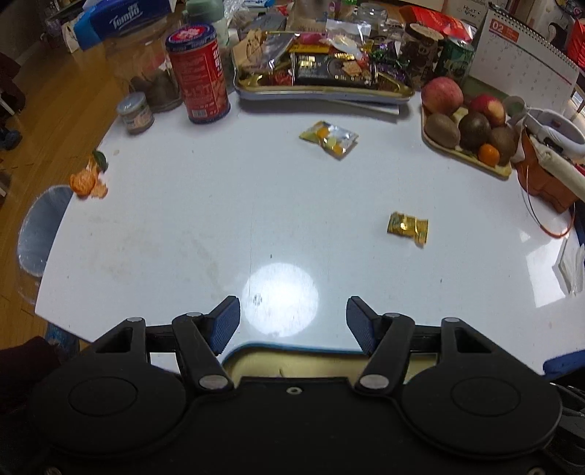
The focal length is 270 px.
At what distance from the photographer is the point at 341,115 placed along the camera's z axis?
16.13 inches

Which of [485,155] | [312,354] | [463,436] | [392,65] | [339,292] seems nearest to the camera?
[463,436]

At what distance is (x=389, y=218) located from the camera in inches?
13.06

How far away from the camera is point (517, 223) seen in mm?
333

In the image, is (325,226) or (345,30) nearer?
(325,226)

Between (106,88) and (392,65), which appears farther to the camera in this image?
(106,88)

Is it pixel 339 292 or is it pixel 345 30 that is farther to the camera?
pixel 345 30

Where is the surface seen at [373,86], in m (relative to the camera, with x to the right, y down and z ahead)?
(0.122, -0.236, 0.367)

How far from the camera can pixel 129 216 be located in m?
0.332

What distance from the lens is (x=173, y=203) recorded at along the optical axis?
13.38 inches

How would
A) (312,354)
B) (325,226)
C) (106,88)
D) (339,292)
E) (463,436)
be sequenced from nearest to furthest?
(463,436) < (312,354) < (339,292) < (325,226) < (106,88)

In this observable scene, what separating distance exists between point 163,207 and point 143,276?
9.7cm

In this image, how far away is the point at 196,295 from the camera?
28.9 centimetres

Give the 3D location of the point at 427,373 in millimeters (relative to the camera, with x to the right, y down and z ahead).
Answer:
(34, 35, 58)

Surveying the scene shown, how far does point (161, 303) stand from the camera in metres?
0.285

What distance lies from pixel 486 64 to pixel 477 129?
16.5cm

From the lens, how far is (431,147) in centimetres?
38.8

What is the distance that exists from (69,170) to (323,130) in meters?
0.990

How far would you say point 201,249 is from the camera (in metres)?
0.313

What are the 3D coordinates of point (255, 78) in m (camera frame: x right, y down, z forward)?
(-0.061, -0.247, 0.367)

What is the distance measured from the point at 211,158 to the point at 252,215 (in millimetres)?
118

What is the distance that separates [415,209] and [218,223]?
257 mm

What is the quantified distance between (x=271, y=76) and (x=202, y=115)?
12.5 cm
